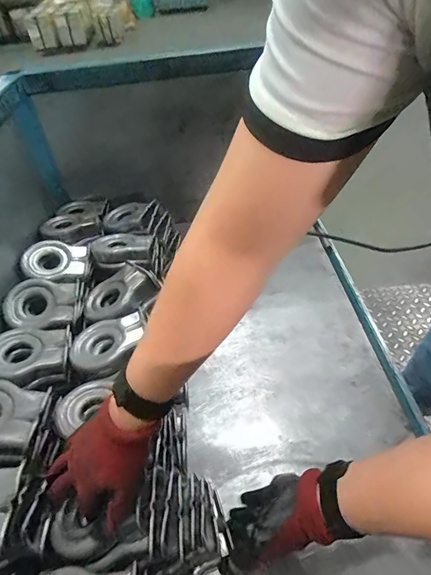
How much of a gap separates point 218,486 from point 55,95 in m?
0.80

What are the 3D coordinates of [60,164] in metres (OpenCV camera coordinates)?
(-0.365, -0.290, 0.901)

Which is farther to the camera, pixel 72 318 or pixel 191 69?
pixel 191 69

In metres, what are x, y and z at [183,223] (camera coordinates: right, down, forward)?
(-0.088, -0.179, 1.063)

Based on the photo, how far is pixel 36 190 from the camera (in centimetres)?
89.7

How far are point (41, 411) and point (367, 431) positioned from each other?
470mm

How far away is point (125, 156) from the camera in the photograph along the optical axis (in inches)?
36.06

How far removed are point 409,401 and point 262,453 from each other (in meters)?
0.26

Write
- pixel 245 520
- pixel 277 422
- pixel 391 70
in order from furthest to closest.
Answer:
pixel 277 422, pixel 245 520, pixel 391 70

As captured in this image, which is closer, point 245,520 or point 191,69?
point 245,520

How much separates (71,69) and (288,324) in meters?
0.67

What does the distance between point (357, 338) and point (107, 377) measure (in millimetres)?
465

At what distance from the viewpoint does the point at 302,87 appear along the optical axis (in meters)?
0.23

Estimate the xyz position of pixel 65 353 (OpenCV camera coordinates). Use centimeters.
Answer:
(-22.6, 10.0, 57.5)

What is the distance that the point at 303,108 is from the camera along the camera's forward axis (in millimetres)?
237

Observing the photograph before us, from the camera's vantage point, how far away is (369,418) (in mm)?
606

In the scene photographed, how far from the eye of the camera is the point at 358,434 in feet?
1.92

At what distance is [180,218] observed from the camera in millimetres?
1076

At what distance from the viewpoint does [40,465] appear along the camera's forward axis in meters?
0.47

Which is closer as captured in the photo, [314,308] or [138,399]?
[138,399]

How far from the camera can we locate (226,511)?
520mm

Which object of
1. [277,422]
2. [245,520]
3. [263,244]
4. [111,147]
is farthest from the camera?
[111,147]

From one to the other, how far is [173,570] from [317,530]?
0.19 m
